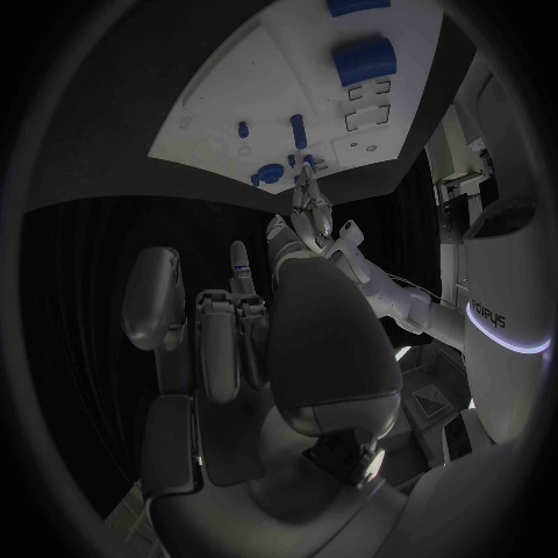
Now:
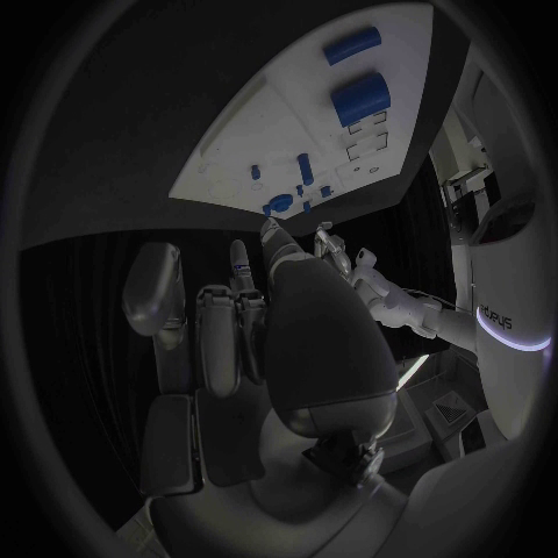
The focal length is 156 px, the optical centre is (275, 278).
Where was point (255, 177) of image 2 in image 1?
[242, 135]
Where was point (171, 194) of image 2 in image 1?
[151, 153]
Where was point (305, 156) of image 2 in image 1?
[299, 118]
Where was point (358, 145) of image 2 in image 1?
[358, 115]
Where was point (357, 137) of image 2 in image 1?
[357, 105]
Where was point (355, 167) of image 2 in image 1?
[352, 142]
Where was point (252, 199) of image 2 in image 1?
[240, 166]
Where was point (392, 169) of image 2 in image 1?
[390, 151]
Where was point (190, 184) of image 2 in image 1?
[171, 141]
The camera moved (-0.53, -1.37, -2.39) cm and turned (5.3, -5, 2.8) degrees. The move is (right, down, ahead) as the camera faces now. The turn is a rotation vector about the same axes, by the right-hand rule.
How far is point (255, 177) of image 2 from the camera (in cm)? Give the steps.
In image 1: (242, 135)
Lens distortion: too large to triangulate
Estimated depth ≈ 21.0 cm
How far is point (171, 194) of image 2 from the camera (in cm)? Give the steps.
In image 1: (151, 153)
Lens distortion: too large to triangulate
Estimated depth ≈ 22.3 cm
